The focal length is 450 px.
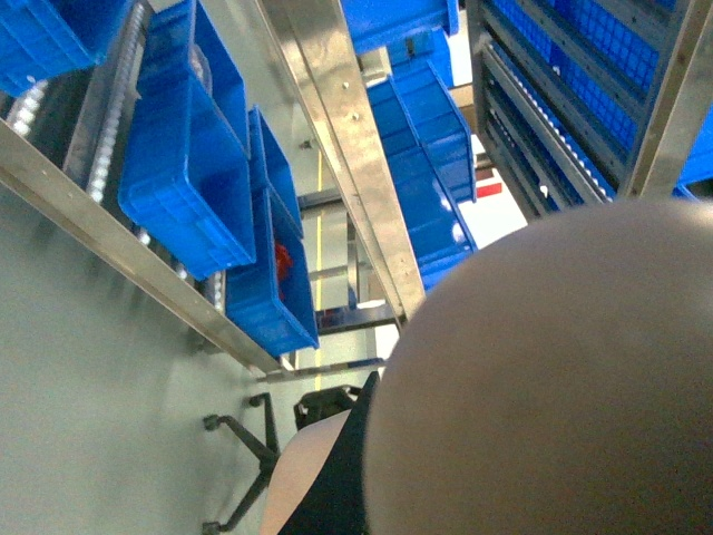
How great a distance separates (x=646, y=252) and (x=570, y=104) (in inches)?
45.64

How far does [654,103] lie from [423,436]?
0.888 m

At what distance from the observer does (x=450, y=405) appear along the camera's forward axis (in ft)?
0.232

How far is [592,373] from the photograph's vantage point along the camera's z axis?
6.2cm

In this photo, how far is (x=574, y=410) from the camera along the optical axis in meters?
0.061

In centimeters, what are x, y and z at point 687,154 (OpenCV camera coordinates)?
(59.9, -22.8, 82.6)

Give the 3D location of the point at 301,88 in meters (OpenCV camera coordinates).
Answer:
(-0.092, -0.265, 0.627)

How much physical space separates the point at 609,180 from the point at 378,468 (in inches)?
46.26

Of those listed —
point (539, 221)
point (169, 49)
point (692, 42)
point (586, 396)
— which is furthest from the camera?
point (169, 49)

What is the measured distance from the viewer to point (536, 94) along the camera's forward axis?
4.198ft

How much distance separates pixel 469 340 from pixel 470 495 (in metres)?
0.023

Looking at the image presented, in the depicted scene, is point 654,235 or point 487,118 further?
point 487,118

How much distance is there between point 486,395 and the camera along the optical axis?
0.067 m

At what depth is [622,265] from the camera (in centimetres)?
6.9

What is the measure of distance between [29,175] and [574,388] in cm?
93.6

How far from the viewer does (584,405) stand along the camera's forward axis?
0.060m

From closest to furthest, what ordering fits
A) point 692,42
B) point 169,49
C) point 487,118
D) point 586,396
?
point 586,396
point 692,42
point 169,49
point 487,118

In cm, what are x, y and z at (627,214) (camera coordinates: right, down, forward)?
(4.5, -1.1, 7.6)

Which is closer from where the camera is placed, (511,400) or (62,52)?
(511,400)

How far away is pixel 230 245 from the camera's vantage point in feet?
3.453

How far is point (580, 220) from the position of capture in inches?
3.11

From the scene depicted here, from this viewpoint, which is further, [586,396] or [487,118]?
[487,118]
